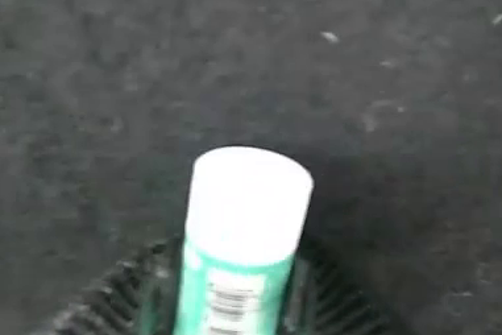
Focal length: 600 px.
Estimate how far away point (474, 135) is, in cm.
10.8
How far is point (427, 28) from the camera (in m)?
0.100
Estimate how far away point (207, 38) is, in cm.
10.3
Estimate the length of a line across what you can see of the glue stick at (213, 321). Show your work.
True size: about 2.0 cm
Endpoints: (177, 315), (274, 332)
Size in pixels = sqrt((274 - 177)^2 + (332 - 315)^2) = 98 px
